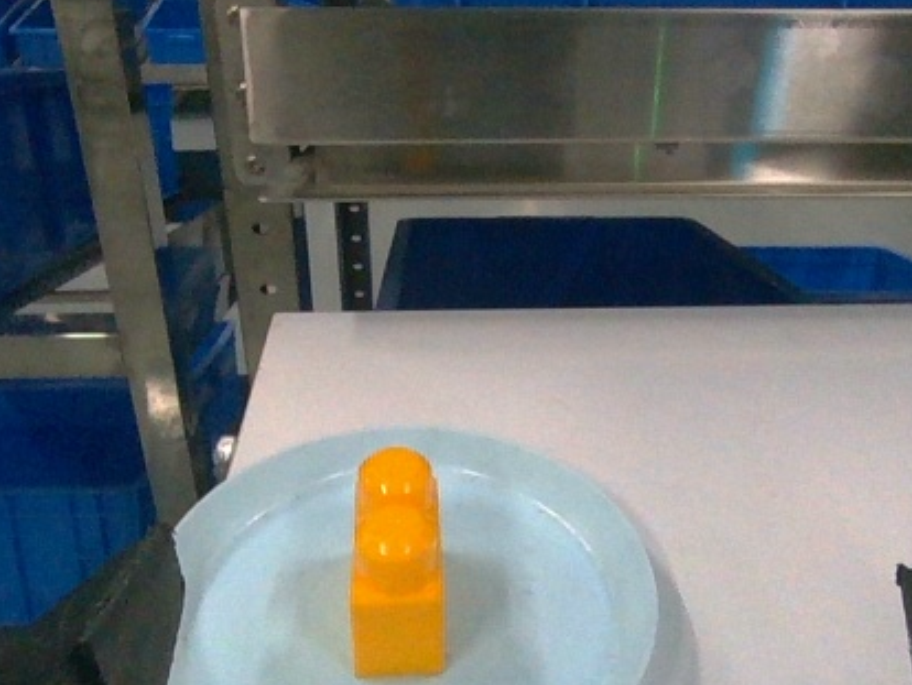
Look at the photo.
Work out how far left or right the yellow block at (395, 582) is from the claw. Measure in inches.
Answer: left: 1.1
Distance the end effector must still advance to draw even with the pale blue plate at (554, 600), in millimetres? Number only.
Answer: 169
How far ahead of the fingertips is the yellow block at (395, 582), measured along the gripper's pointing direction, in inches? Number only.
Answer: 5.4
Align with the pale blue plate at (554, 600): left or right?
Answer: right
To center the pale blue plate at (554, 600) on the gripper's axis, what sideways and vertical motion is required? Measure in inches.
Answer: right: 1.1 / down: 6.8
